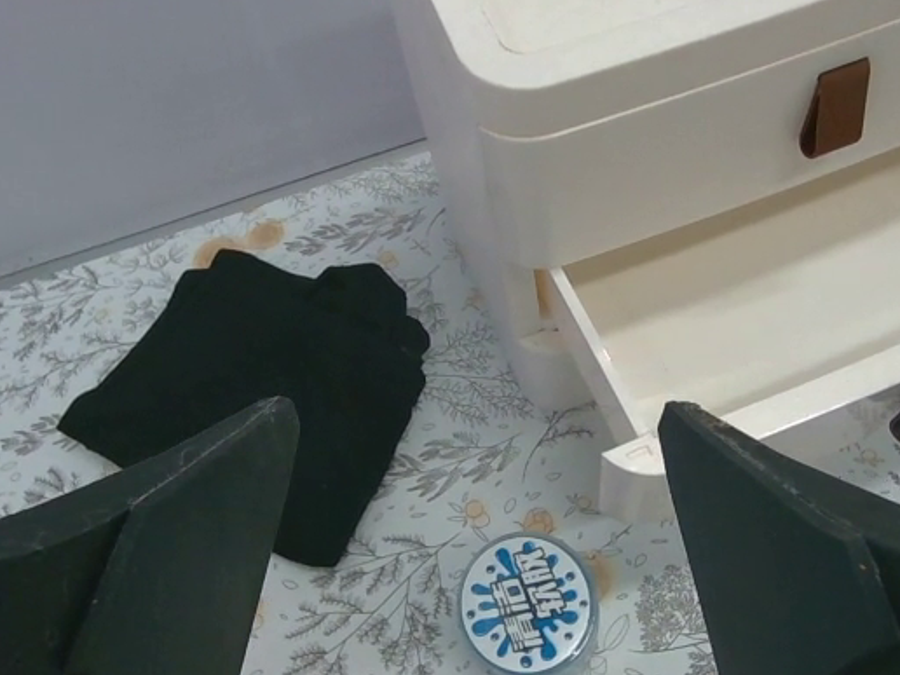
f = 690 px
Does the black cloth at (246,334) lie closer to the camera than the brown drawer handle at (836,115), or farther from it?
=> farther
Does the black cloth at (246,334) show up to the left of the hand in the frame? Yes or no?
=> yes
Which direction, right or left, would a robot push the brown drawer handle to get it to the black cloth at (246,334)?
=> left
